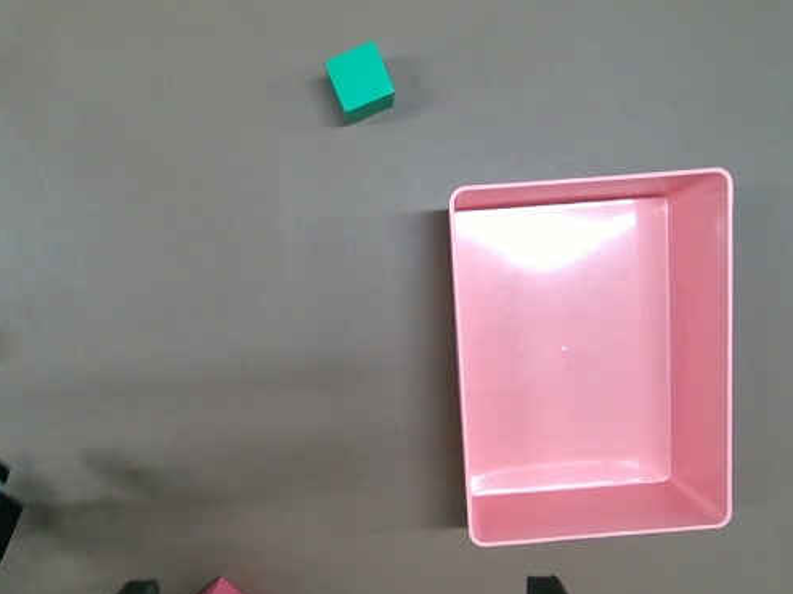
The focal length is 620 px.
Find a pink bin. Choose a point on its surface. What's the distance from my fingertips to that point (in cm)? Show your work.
Where the fingertips would meet: at (344, 586), depth ~ 16.4 cm
Pink bin: at (594, 281), depth ~ 63.0 cm
Ahead = object depth - fingertip depth = 63.0 - 16.4 = 46.6 cm
Right of the fingertips ~ 22.3 cm
Down from the fingertips ~ -14.0 cm
Total distance = sqrt(ahead**2 + right**2 + down**2) = sqrt(46.6**2 + 22.3**2 + (-14.0)**2) = 53.5 cm
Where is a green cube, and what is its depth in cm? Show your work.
Location: (358, 76)
Edge pixels: (336, 91), (387, 72)
Size in the image = sqrt((387 - 336)**2 + (91 - 72)**2) = 54 px
Physical size ~ 4.9 cm
Depth = focal length * physical size / size in the image = 620 * 4.9 / 54 = 56.3 cm
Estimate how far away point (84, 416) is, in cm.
65.1
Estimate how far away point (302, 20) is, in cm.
59.3
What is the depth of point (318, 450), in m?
0.657
